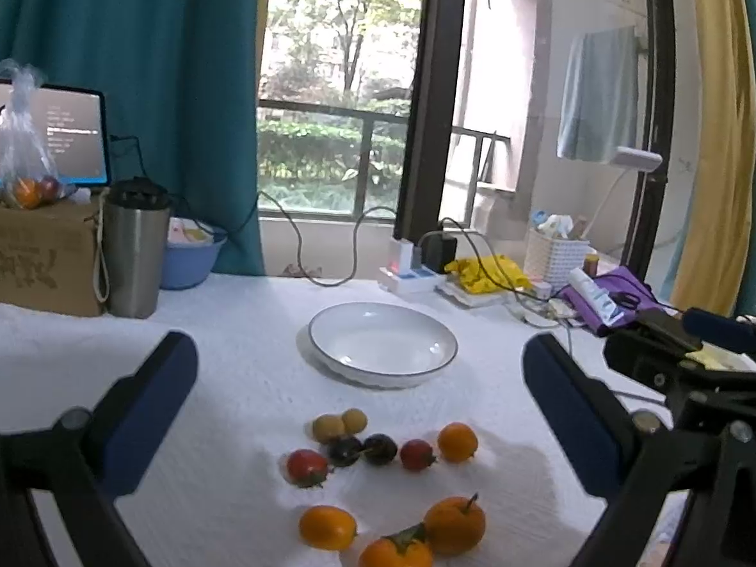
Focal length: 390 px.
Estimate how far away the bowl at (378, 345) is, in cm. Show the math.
True size ≈ 17.3 cm
Opposite edges: (309, 339), (457, 352)
Size in pixels = sqrt((457 - 309)^2 + (352 - 339)^2) = 149 px
Distance from the camera = focal length * true size / size in pixels = 390 * 17.3 / 149 = 45.3 cm
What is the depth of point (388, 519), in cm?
22.2
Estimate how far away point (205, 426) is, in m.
0.288
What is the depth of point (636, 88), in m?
1.017
